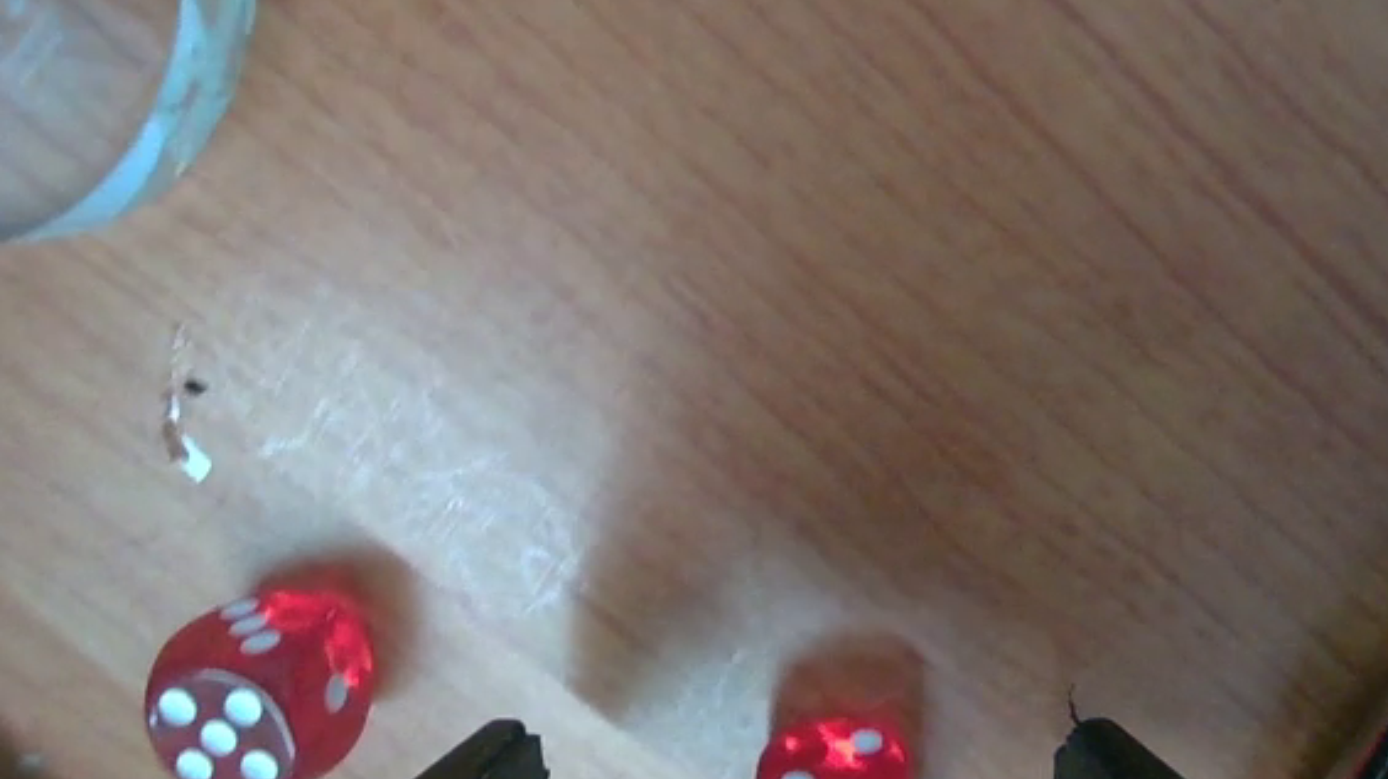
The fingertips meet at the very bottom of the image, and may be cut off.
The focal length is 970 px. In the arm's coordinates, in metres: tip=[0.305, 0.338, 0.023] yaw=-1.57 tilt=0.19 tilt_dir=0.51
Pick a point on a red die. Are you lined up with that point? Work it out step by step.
Red die: at (259, 686)
Where the gripper would land: (798, 767)
Error right in the image ≈ -0.051 m
Error up in the image ≈ 0.010 m
Image right, in the arm's axes = (cos(yaw), sin(yaw)) = (cos(-1.57), sin(-1.57)) = (0.001, -1.000)
Image up, in the arm's axes = (-sin(yaw), cos(yaw)) = (1.000, 0.001)
Move = error right × image right + error up × image up = -0.051 × (0.001, -1.000) + 0.010 × (1.000, 0.001) = (0.010, 0.051) m
Target = tip + move = (0.305, 0.338) + (0.010, 0.051) = (0.315, 0.389) m
Distance to move = √(0.010² + 0.051²) = 0.052 m
Lined up (within 0.02 m)? 0.052 ≥ 0.02, so no
